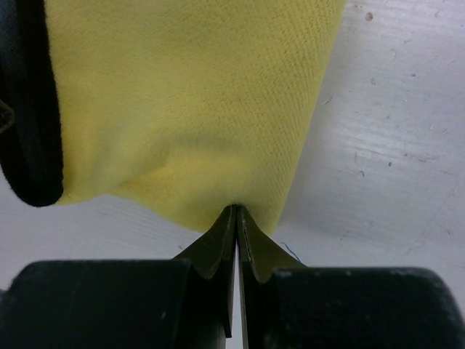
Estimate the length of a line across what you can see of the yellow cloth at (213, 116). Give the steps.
Physical size ≈ 12.3 cm
Endpoints: (60, 116), (310, 116)
Size in the image = 310 - 60 = 250 px
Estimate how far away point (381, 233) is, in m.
0.160
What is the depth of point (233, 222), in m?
0.120
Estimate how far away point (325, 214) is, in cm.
16.2
